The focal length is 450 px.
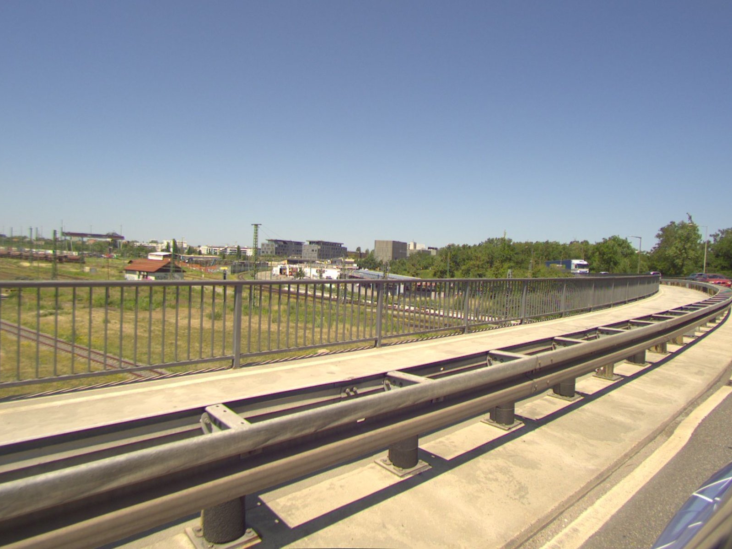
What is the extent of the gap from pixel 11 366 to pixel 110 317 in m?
27.9

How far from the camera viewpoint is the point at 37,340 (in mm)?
45838

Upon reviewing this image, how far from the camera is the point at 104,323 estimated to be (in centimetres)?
5418

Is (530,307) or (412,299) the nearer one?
(412,299)

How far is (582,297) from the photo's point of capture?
1283 centimetres

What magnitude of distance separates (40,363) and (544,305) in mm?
38837

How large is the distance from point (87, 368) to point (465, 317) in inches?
1416

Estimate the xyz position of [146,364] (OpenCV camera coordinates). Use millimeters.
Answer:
(-18848, 7427, 38035)

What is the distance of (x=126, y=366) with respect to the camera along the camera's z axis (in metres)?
37.6

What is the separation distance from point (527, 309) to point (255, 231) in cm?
6672

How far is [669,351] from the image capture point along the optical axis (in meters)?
7.66

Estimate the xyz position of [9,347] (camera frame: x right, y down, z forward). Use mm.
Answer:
(-32684, 6429, 40047)

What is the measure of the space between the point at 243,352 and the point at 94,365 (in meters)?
12.6

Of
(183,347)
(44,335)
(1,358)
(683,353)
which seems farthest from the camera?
(44,335)

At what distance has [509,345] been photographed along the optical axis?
750 cm

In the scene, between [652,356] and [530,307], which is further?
[530,307]

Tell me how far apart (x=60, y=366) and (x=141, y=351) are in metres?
7.73

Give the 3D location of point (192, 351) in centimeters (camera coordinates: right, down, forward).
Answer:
(-1637, 700, 4212)

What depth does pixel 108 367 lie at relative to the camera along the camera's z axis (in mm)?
36795

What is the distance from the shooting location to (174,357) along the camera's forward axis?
4008 cm

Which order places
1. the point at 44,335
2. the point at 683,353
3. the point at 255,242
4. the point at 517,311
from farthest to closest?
the point at 255,242 → the point at 44,335 → the point at 517,311 → the point at 683,353

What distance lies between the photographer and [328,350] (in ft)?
144
